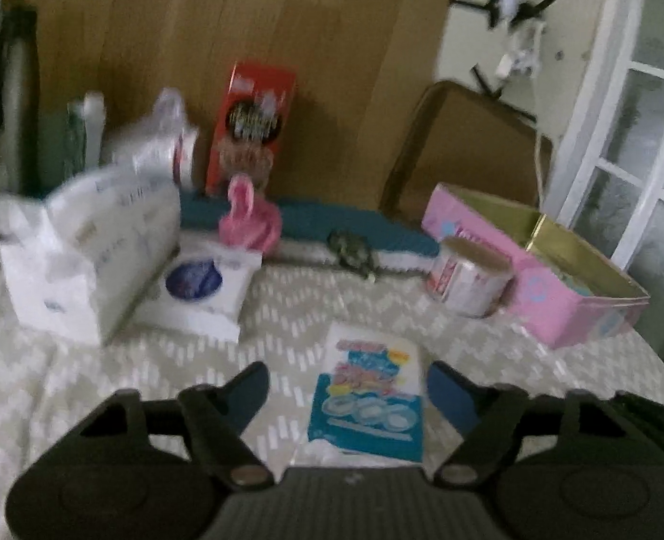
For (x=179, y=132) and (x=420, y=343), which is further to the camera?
(x=179, y=132)

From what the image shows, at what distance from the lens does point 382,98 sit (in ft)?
1.75

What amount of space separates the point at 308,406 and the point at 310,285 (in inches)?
5.34

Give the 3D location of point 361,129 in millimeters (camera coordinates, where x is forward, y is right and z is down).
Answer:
(556, 46, -233)

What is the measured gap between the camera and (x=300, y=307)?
0.29 m

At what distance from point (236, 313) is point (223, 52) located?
0.41 m

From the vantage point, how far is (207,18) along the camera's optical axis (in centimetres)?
39.6

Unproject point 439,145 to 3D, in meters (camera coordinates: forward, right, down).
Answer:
(0.590, 0.191, -0.225)

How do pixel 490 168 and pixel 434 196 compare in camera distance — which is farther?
pixel 490 168

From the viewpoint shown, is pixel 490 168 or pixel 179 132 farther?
pixel 490 168

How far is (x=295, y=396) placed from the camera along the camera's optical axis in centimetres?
20.9

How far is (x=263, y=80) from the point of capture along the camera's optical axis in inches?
15.05

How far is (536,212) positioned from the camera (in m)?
0.63

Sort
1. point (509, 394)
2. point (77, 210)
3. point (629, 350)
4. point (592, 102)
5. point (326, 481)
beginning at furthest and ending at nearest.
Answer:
point (592, 102) → point (629, 350) → point (77, 210) → point (509, 394) → point (326, 481)

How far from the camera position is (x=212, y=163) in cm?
42.3

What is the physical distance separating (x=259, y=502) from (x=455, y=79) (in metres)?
0.67

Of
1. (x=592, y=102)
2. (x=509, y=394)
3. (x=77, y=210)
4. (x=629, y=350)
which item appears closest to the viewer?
(x=509, y=394)

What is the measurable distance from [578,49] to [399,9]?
0.48 metres

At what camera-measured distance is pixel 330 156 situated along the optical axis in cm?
56.7

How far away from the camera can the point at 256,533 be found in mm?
42

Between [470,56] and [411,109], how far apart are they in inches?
6.58

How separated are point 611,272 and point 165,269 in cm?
66.5

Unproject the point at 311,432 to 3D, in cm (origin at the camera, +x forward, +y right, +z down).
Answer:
(15.7, -1.1, 7.7)
